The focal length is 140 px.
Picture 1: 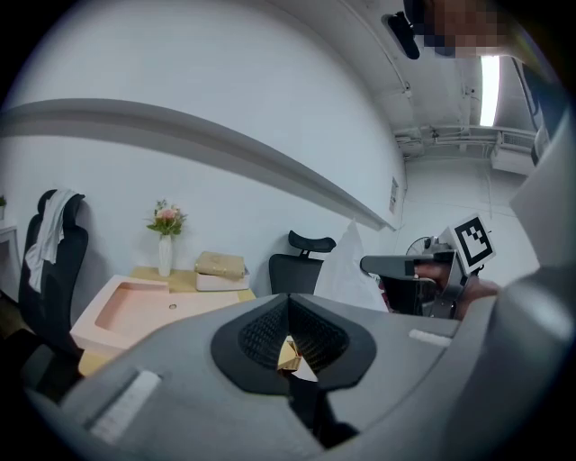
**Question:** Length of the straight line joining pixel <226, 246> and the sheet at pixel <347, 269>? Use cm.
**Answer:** 76.3

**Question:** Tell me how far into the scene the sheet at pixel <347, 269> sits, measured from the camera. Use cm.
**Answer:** 19.1

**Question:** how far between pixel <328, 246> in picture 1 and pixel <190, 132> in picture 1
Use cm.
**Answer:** 115.6

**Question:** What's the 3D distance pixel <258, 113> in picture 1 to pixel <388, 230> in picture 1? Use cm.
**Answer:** 290.0

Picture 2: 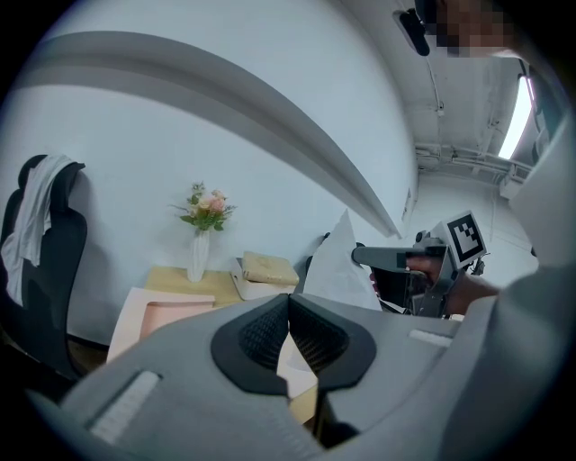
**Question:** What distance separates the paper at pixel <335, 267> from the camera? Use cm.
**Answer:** 19.4

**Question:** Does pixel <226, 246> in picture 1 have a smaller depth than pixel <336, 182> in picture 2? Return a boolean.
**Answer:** true

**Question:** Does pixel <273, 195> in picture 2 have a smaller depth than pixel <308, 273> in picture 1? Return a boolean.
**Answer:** true

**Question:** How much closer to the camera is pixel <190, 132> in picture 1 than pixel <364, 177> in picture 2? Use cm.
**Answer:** 27.5

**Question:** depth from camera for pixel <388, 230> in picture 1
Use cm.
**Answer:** 239.7

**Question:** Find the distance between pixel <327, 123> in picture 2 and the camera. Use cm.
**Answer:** 52.3

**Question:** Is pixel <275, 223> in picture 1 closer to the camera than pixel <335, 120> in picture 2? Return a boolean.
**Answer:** false

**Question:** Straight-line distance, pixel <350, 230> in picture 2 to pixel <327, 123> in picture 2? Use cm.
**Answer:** 58.4

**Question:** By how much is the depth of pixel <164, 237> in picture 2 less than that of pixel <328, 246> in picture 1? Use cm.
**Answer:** 56.1

